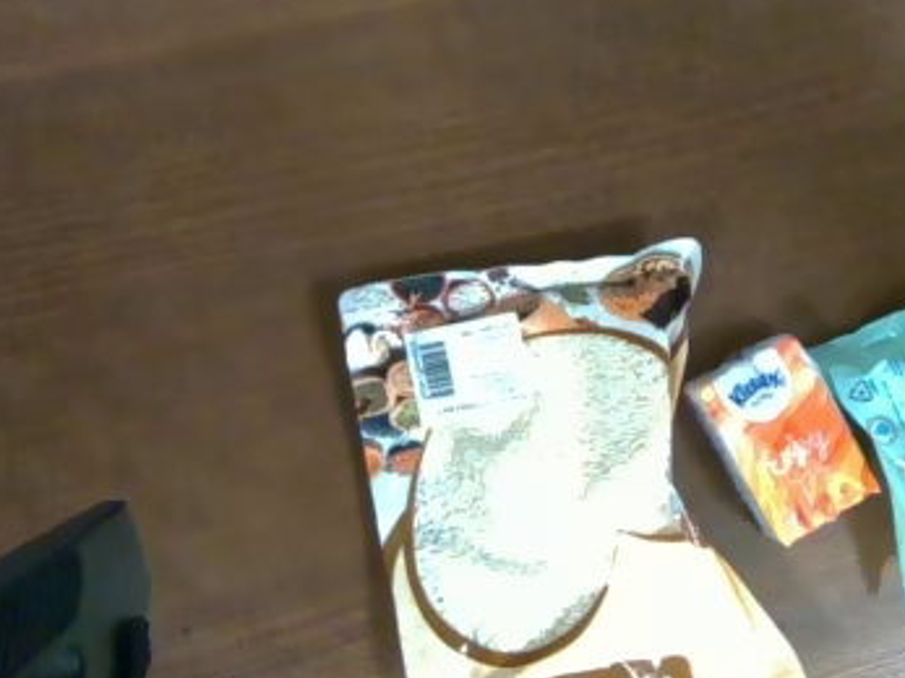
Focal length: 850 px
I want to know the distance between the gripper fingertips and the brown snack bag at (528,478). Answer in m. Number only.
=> 0.26
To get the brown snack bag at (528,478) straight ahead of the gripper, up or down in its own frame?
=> down
